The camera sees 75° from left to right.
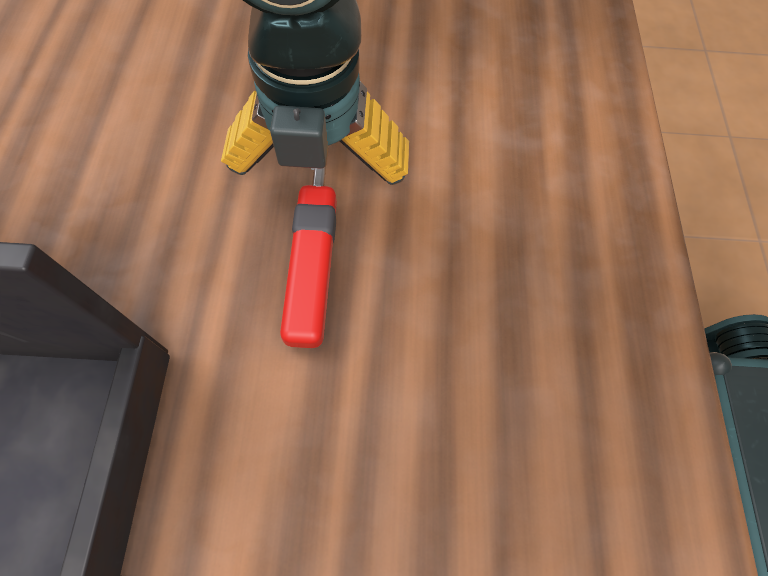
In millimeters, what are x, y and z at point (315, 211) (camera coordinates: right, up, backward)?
(-56, 63, -408)

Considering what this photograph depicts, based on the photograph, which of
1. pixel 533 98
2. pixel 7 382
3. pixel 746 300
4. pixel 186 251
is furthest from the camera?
pixel 746 300

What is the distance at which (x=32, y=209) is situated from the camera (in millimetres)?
429

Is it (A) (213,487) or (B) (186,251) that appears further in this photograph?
(B) (186,251)

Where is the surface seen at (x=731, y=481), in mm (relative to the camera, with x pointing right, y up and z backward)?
(253, -141, -362)

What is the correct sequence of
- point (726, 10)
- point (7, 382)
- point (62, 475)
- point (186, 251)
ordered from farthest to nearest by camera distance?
1. point (726, 10)
2. point (186, 251)
3. point (7, 382)
4. point (62, 475)

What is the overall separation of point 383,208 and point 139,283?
0.213m

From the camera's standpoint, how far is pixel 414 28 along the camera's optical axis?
0.534 m

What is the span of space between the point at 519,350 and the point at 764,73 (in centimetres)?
171.1

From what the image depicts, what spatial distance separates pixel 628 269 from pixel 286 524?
340mm

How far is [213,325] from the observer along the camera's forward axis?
1.292ft

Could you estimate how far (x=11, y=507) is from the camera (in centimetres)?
32.2

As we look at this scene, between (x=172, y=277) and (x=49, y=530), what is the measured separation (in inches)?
7.53

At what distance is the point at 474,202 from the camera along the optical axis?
0.449 meters

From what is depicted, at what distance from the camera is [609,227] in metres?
0.444

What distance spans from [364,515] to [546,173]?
0.334 m

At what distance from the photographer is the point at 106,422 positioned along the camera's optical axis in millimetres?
309

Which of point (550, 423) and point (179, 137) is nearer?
point (550, 423)

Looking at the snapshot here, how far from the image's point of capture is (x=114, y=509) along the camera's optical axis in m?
0.306

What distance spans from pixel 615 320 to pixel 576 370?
0.188ft

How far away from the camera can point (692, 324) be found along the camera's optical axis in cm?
41.0

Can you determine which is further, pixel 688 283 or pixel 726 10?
pixel 726 10

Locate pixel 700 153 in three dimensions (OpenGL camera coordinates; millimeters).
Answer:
(889, 378, -1398)
